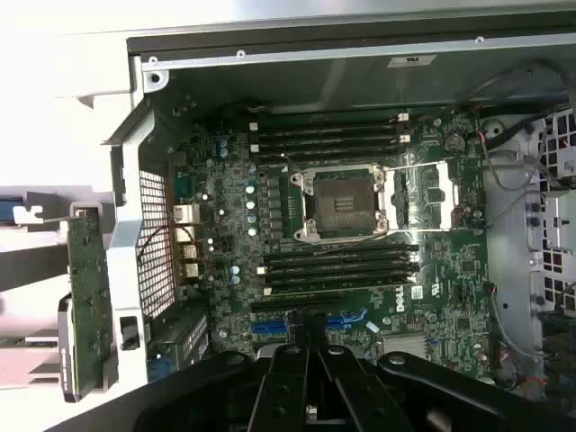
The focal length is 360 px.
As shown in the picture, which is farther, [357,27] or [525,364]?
[525,364]

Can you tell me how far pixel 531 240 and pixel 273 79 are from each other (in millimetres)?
319

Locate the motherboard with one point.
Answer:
(432, 297)

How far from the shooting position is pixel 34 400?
0.371 metres

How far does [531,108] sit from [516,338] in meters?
0.239

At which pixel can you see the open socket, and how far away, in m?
(342, 199), 0.349 m

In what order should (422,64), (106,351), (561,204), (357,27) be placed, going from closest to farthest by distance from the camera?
(357,27) → (422,64) → (561,204) → (106,351)

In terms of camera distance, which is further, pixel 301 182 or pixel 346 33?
pixel 301 182

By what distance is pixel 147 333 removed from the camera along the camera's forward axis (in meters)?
0.216

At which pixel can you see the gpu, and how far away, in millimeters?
(86,297), 304 millimeters

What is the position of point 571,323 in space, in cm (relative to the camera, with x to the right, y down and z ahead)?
(23.7, 8.6, 29.1)

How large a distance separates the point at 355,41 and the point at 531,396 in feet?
1.294

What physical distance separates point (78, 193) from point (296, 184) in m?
0.223

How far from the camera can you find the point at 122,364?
0.664 feet

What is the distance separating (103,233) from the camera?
0.331 m

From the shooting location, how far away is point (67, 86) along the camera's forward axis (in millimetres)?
200

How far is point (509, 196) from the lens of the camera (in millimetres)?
362

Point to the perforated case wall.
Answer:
(155,244)

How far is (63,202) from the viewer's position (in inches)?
14.19

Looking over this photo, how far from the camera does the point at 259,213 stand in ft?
1.145

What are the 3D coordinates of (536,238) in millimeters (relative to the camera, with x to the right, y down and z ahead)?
(262, 19, 367)
